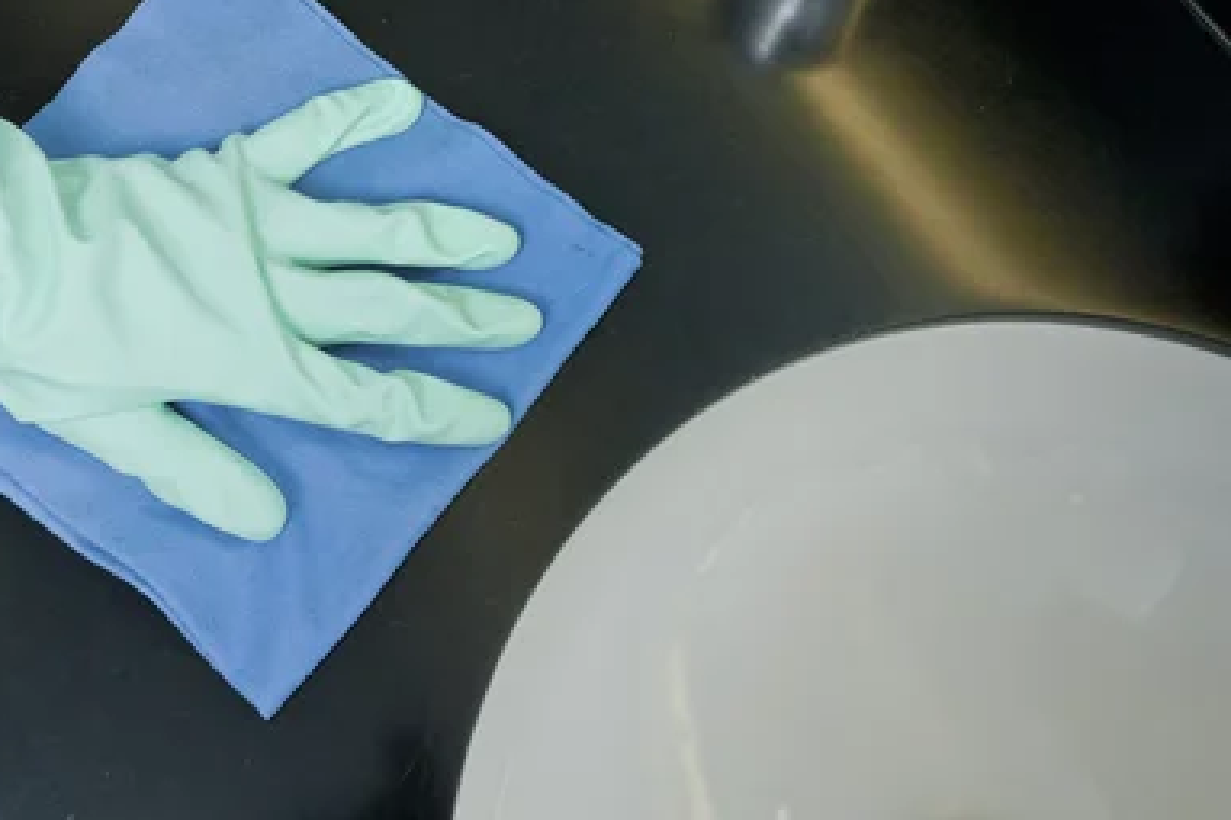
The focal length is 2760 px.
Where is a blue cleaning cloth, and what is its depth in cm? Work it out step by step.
Location: (323, 477)
Endpoints: (200, 651), (329, 14)
Size in the image = √((329 − 200)² + (651 − 14)²) = 650 px
True size ≈ 20.3 cm
Distance from the camera = focal length × true size / size in the image = 2760 × 20.3 / 650 = 86.2 cm
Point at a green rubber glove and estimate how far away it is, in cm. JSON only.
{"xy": [36, 236], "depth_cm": 89.2}
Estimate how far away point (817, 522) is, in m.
0.83
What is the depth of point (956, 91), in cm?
87.3
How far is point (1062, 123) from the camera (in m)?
0.86
